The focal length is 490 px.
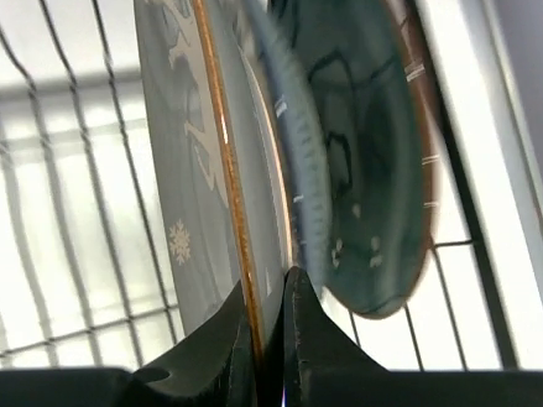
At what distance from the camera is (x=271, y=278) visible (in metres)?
0.12

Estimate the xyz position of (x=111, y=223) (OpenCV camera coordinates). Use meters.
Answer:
(-0.113, 0.014, 0.353)

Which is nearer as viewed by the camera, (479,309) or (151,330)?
(151,330)

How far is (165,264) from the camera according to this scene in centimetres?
35.7

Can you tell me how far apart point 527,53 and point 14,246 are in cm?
45.8

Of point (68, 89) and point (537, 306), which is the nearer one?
point (68, 89)

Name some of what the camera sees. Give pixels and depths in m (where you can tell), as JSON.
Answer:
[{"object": "dark teal plate", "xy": [372, 163]}, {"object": "grey-brown deer plate", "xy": [194, 140]}, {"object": "blue floral plate", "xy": [298, 152], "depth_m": 0.179}]

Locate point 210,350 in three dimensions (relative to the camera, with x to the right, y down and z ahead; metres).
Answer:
(-0.011, 0.026, 0.085)

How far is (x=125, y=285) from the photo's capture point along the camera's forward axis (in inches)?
13.74

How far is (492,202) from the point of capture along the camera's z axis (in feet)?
1.39

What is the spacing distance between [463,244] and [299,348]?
36.5 centimetres

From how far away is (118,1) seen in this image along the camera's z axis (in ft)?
1.22

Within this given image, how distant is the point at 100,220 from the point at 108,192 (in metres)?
0.02

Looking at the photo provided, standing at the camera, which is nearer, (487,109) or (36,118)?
(36,118)

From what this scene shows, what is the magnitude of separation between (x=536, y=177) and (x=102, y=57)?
392 millimetres

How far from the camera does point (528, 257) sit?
0.43 metres

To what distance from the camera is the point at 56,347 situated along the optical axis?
1.094 feet

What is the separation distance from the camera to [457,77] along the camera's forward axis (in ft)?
1.41
